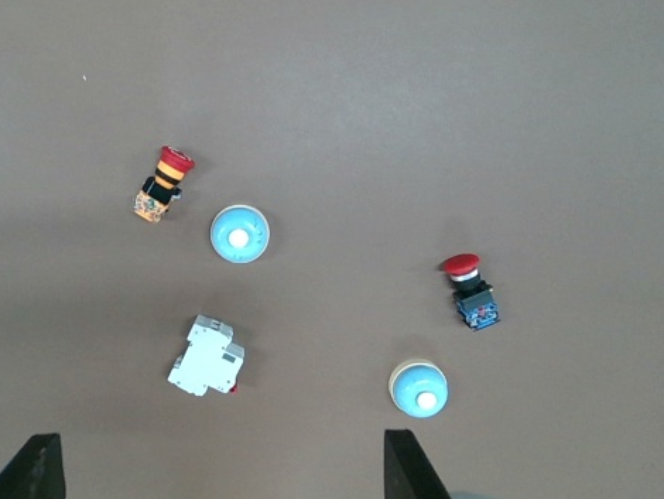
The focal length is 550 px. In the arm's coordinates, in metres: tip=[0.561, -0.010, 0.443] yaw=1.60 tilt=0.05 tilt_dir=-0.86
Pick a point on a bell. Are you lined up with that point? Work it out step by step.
Bell: at (238, 232)
Where the gripper would land: (260, 240)
Gap right in the image ≈ -0.023 m
Gap up in the image ≈ 0.010 m
Image right, in the arm's axes = (cos(yaw), sin(yaw)) = (cos(1.60), sin(1.60)) = (-0.029, 1.000)
Image up, in the arm's axes = (-sin(yaw), cos(yaw)) = (-1.000, -0.029)
Move = gap right × image right + gap up × image up = -0.023 × (-0.029, 1.000) + 0.010 × (-1.000, -0.029) = (-0.009, -0.023) m
Target = tip + move = (0.561, -0.010) + (-0.009, -0.023) = (0.552, -0.033) m
Length of the move = √((-0.009)² + (-0.023)²) = 0.025 m
Lined up (within 0.02 m)? 0.025 ≥ 0.02, so no
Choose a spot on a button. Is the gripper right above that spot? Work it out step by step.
Button: at (161, 183)
Where the gripper would land: (260, 240)
Gap right in the image ≈ -0.102 m
Gap up in the image ≈ 0.061 m
Image right, in the arm's axes = (cos(yaw), sin(yaw)) = (cos(1.60), sin(1.60)) = (-0.029, 1.000)
Image up, in the arm's axes = (-sin(yaw), cos(yaw)) = (-1.000, -0.029)
Move = gap right × image right + gap up × image up = -0.102 × (-0.029, 1.000) + 0.061 × (-1.000, -0.029) = (-0.058, -0.104) m
Target = tip + move = (0.561, -0.010) + (-0.058, -0.104) = (0.503, -0.114) m
Length of the move = √((-0.058)² + (-0.104)²) = 0.119 m
Lined up (within 0.02 m)? 0.119 ≥ 0.02, so no
